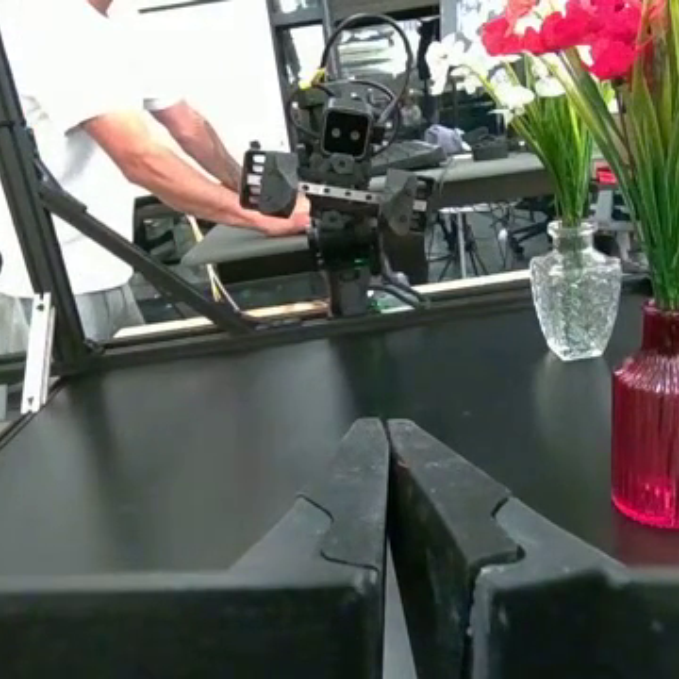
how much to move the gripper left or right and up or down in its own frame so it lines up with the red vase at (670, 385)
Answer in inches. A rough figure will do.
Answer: Shift 7 inches right and 3 inches down.
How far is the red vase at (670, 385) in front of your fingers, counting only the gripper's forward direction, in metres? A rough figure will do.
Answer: 0.20 metres along the approach axis.
